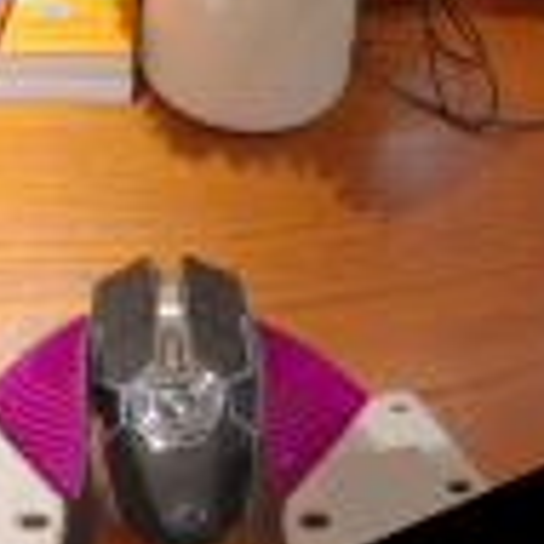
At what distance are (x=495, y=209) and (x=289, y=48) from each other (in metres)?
0.156

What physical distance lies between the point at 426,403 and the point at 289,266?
0.096 metres

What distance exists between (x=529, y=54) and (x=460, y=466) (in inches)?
15.49

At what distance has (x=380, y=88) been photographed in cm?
30.5

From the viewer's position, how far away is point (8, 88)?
238 mm

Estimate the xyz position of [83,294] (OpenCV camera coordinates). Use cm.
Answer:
(-8.2, 1.3, 21.4)

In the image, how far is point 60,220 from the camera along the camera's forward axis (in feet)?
0.740

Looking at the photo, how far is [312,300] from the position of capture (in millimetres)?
235

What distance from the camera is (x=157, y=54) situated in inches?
9.47

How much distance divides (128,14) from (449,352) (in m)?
0.248

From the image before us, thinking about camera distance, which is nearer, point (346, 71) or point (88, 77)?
point (88, 77)

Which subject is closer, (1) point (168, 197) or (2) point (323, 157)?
(1) point (168, 197)

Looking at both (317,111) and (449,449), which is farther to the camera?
(317,111)

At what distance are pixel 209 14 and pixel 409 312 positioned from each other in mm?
173

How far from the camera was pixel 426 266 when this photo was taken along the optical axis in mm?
254

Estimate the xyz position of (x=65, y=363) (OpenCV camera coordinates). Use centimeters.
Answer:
(-4.9, 2.5, 11.8)

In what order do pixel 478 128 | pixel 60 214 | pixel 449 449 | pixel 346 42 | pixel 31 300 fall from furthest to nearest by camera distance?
pixel 478 128 → pixel 346 42 → pixel 60 214 → pixel 31 300 → pixel 449 449

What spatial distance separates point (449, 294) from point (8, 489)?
0.731 ft

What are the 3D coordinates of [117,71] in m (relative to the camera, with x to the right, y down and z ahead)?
(-0.081, -0.105, 0.241)

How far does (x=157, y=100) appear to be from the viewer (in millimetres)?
268

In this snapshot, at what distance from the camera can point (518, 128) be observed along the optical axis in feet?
1.033

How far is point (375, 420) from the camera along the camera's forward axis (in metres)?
0.104

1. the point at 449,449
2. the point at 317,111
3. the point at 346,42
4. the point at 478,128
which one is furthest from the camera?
the point at 478,128
